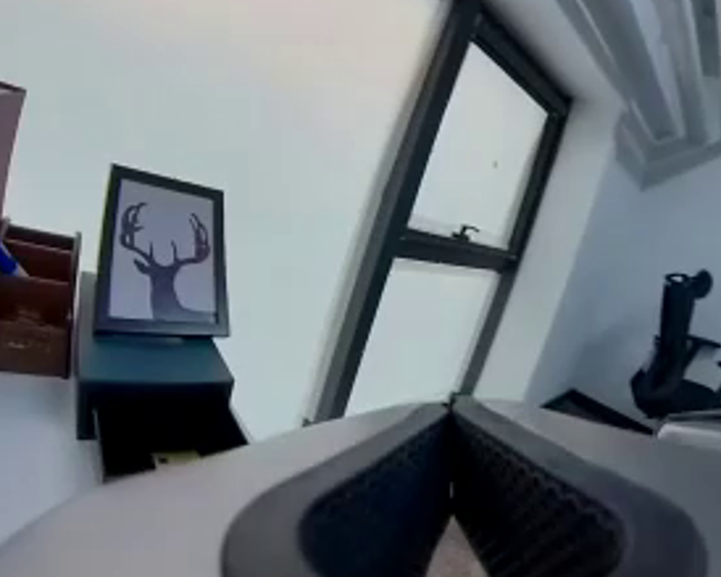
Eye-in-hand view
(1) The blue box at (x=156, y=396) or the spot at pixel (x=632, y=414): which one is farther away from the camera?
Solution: the spot at pixel (x=632, y=414)
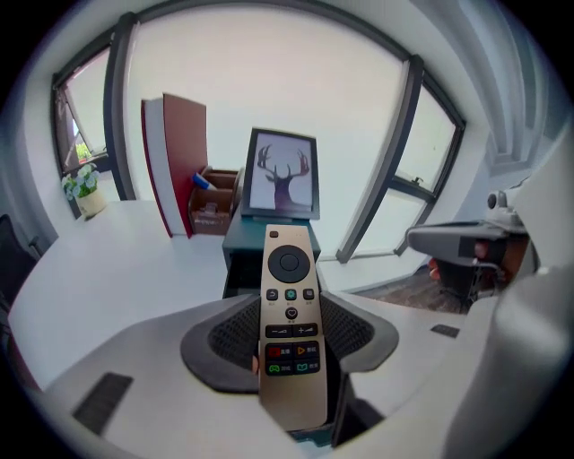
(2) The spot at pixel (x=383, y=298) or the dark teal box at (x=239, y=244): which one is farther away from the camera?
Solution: the spot at pixel (x=383, y=298)
